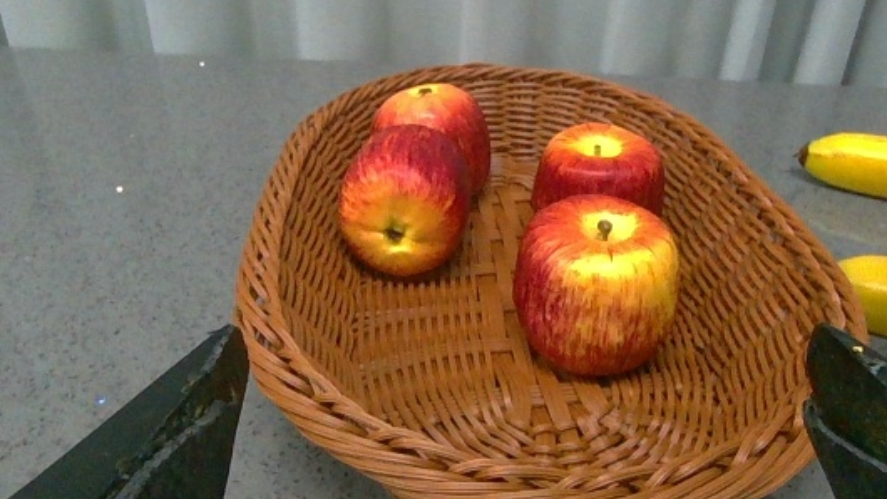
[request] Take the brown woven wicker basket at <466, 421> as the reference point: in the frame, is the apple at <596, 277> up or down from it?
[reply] up
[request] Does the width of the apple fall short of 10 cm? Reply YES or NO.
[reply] YES
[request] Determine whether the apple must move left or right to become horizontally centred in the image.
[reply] left
